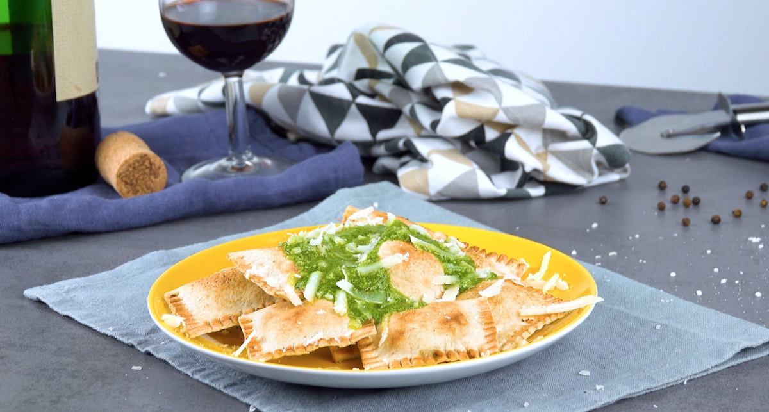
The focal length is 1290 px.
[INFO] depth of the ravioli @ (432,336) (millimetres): 562
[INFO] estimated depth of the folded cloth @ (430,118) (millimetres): 925
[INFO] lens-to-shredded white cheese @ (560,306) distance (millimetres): 594
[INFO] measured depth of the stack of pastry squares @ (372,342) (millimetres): 567
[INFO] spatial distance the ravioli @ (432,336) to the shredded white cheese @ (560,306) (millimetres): 68
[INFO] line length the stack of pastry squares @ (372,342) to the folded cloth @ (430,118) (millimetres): 380
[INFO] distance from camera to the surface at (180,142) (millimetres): 976
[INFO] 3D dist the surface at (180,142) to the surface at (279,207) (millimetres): 139
